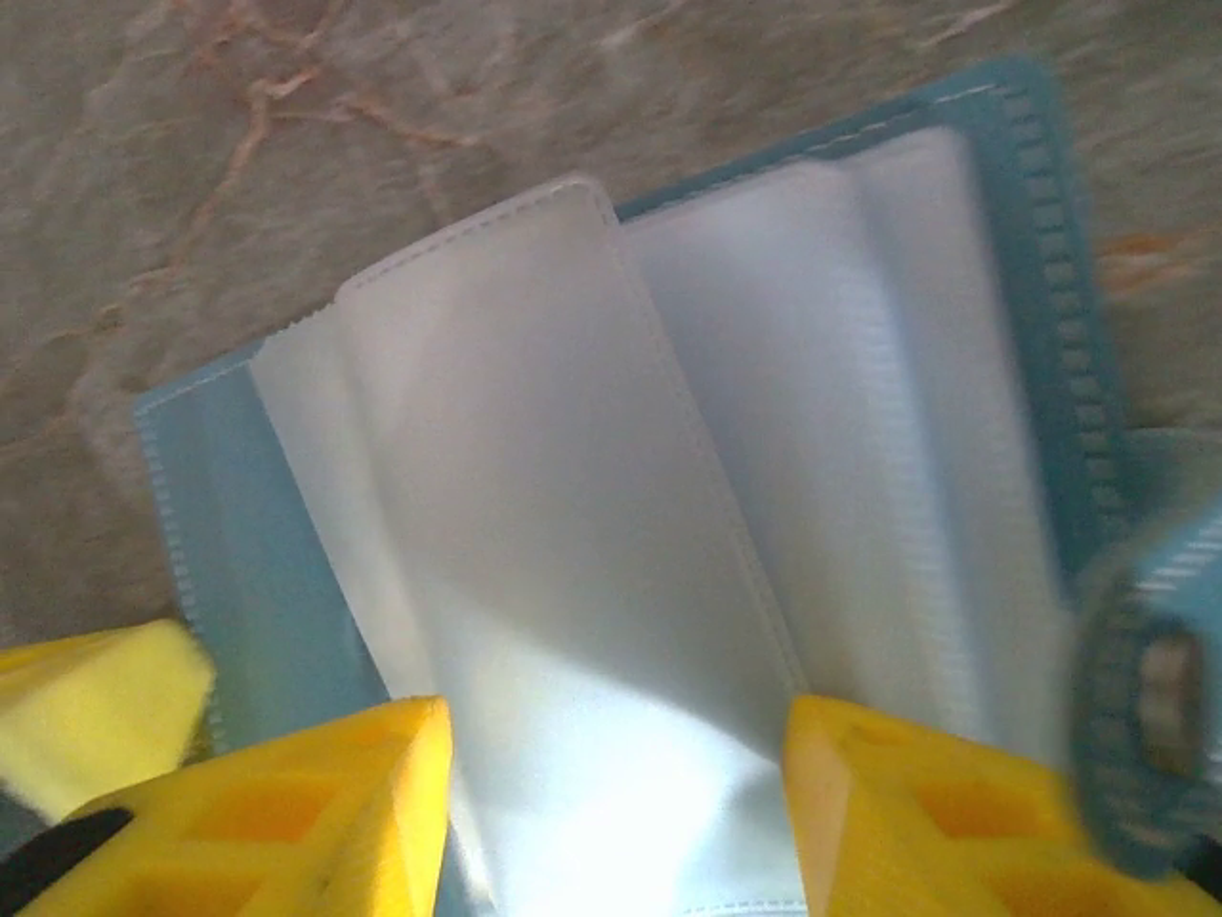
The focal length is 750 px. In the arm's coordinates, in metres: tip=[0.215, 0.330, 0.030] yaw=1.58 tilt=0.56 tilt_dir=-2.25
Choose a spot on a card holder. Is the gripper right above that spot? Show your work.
Card holder: pixel (631, 537)
Going straight down, the gripper lands at: (652, 702)
Offset right in the image ≈ -0.004 m
Offset up in the image ≈ 0.022 m
Image right, in the arm's axes = (cos(yaw), sin(yaw)) = (cos(1.58), sin(1.58)) = (-0.009, 1.000)
Image up, in the arm's axes = (-sin(yaw), cos(yaw)) = (-1.000, -0.009)
Move = offset right * image right + offset up * image up = -0.004 * (-0.009, 1.000) + 0.022 * (-1.000, -0.009) = (-0.022, -0.004) m
Goal = tip + move = (0.215, 0.330) + (-0.022, -0.004) = (0.193, 0.326) m
Length of the move = sqrt((-0.022)^2 + (-0.004)^2) = 0.022 m
Lined up (within 0.02 m)? 0.022 >= 0.02, so no
